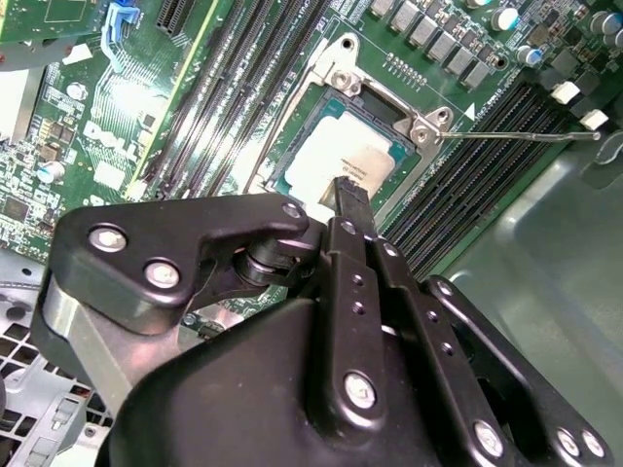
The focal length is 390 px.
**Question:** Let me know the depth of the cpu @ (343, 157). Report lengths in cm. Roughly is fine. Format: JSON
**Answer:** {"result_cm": 18}

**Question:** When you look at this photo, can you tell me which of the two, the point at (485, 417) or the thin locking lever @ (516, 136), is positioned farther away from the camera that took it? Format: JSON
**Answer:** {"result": "thin locking lever @ (516, 136)"}

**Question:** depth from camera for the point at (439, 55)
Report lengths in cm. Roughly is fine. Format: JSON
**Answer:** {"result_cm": 16}

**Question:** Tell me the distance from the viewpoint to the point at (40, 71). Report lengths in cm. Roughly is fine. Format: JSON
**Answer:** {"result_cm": 17}

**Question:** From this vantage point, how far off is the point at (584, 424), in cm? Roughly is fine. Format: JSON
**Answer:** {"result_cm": 9}

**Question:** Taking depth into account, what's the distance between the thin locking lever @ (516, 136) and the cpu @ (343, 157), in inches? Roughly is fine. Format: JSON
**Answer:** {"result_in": 3}

